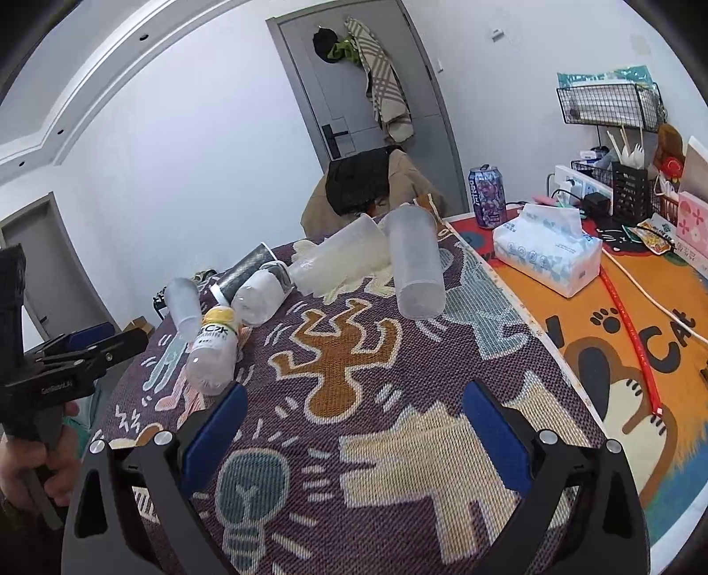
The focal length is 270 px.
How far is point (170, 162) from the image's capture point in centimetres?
144.9

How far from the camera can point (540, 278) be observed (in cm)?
28.3

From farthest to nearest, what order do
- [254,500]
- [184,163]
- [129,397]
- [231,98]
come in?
[184,163] → [231,98] → [129,397] → [254,500]

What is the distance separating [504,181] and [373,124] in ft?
2.885

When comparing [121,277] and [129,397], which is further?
[121,277]

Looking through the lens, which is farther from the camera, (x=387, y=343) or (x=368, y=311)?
(x=368, y=311)

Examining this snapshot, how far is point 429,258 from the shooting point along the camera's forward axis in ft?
0.996

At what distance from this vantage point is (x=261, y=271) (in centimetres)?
42.4

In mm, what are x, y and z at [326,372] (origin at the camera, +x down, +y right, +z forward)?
(73, -29, 282)

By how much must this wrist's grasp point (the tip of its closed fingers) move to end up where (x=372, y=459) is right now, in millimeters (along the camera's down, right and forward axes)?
(85, 14, 56)

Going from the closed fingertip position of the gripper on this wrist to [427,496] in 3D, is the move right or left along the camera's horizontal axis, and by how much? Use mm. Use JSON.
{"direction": "right", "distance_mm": 49}

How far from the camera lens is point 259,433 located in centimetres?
23.6

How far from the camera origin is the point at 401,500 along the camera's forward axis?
0.492ft

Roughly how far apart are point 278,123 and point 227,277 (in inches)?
57.99

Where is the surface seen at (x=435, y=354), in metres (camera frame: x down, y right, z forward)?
(0.050, 0.080, 0.256)

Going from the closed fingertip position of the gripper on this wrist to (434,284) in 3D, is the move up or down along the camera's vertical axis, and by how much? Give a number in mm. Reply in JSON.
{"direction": "up", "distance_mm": 56}

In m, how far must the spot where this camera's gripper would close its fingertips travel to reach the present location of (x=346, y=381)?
0.142

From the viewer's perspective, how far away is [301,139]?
1.491 metres

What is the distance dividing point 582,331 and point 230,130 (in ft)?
6.521

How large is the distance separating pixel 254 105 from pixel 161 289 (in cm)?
170.7

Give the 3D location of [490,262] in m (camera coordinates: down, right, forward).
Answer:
(-0.060, 0.203, 0.365)

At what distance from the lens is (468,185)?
1.612 meters

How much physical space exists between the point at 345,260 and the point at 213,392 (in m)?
0.283

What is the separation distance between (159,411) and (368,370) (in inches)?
12.47

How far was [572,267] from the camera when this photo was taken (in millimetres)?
226

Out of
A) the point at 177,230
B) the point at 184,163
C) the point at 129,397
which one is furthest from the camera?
the point at 177,230

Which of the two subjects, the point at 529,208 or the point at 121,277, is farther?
the point at 121,277
